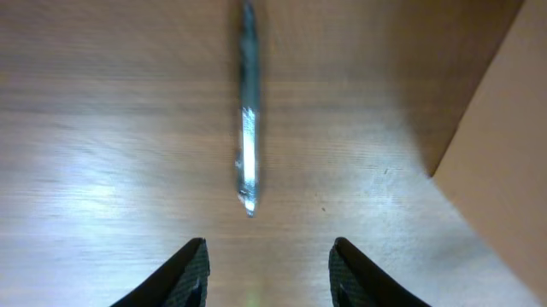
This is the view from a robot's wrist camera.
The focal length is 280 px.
- Checking: how far is pixel (8, 96) from my camera right now? Answer in inches. Leave out the unit.
= 6.2
- what is distance of pixel (304, 51) to the camera
Answer in inches. Leave out the unit.
= 6.0
- Camera-to-pixel (505, 259) range? Answer in inches. Leave out the unit.
= 5.8
- In this picture, how far from the camera is pixel (100, 163)? Answer in inches. Leave out the unit.
= 7.3
- distance camera pixel (189, 60)
Answer in inches. Leave out the unit.
= 6.0
- I'd like the distance from the camera to pixel (332, 47). Answer in inches. Leave out the unit.
= 6.0
- How far back from the lens is pixel (278, 186)? Answer in inches. Leave out the unit.
= 8.0
- If I drew a straight line from pixel (8, 96) to pixel (304, 51), how long would it be? Answer in inches. Leave out the unit.
= 6.7
